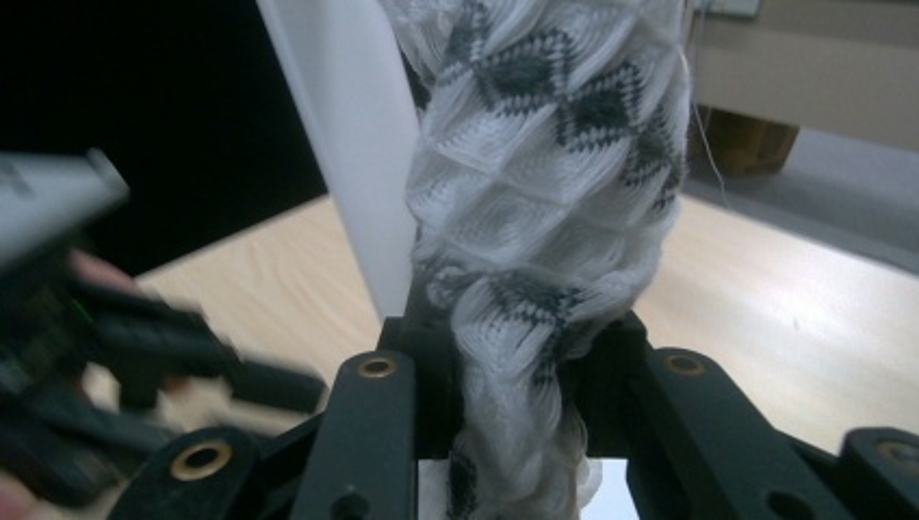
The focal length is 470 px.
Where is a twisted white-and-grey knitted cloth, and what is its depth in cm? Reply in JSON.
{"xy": [542, 176], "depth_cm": 6.9}
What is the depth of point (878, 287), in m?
0.351
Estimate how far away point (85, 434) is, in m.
0.143
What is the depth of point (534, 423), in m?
0.076
